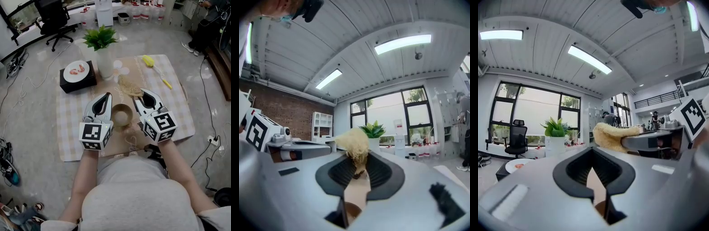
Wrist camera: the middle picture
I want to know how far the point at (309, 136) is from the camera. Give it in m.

2.783 meters

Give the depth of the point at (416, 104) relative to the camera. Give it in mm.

1913 millimeters

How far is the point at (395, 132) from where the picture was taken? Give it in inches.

71.0 inches

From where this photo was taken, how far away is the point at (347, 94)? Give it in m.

3.500 meters

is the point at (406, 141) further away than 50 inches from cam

Yes

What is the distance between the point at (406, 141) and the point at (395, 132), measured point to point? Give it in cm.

76.7 centimeters

